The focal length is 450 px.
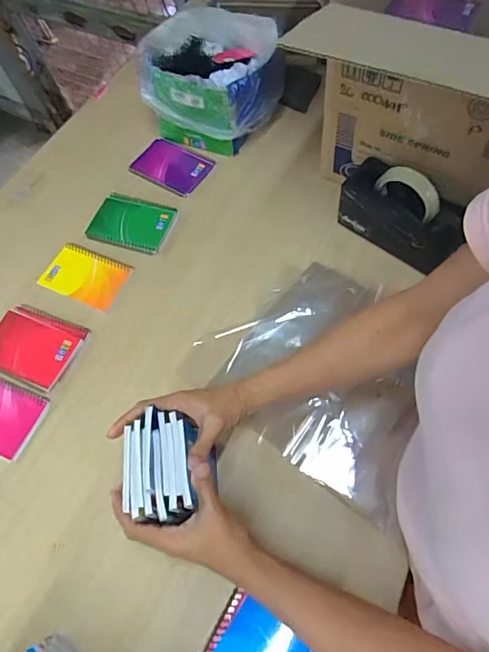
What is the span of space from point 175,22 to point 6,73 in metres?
1.781

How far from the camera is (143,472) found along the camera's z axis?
1.524 ft

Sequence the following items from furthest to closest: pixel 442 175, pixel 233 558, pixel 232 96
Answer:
pixel 232 96 → pixel 442 175 → pixel 233 558

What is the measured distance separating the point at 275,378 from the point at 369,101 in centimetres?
40.0

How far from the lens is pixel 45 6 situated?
5.291 ft

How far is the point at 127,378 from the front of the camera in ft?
2.134

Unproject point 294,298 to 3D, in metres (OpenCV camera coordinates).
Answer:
(0.074, -0.043, 0.669)

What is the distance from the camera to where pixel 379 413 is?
0.588m

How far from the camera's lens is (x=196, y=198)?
30.77 inches

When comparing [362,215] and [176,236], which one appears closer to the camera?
[362,215]

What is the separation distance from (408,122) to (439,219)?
0.147 meters

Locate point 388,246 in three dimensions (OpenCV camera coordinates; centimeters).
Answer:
(22.5, -12.6, 69.4)

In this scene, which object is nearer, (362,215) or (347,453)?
(347,453)

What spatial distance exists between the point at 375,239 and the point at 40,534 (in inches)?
23.74

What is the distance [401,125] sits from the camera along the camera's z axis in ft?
1.972

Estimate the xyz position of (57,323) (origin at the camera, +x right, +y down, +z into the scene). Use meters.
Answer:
(-0.277, -0.008, 0.689)

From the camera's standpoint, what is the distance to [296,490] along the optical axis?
0.564 m

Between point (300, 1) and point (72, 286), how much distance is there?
28.42 inches

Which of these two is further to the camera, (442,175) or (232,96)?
(232,96)

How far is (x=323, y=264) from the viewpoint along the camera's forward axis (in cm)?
69.4

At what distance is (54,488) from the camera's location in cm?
60.1

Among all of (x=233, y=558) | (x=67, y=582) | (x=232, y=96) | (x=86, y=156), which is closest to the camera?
(x=233, y=558)

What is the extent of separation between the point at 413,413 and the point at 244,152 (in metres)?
0.541
